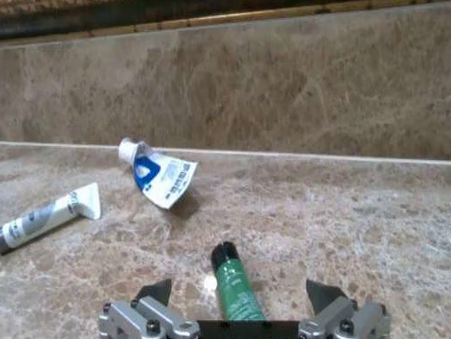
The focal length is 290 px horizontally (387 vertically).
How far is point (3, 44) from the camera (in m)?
0.44
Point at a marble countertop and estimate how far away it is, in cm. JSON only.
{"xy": [399, 242], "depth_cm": 25.2}
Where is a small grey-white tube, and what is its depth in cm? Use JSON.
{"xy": [43, 218], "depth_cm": 31.8}
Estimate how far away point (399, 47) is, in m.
0.29
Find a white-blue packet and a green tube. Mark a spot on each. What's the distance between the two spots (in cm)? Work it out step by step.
White-blue packet: pixel (160, 173), depth: about 36.6 cm
Green tube: pixel (234, 289), depth: about 21.4 cm
Gap across the image: about 11.4 cm
Depth gap = 36.6 - 21.4 = 15.2 cm
Total distance = sqrt(gap across the image^2 + depth gap^2) = sqrt(11.4^2 + 15.2^2) = 19.0 cm
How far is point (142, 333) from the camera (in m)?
0.12
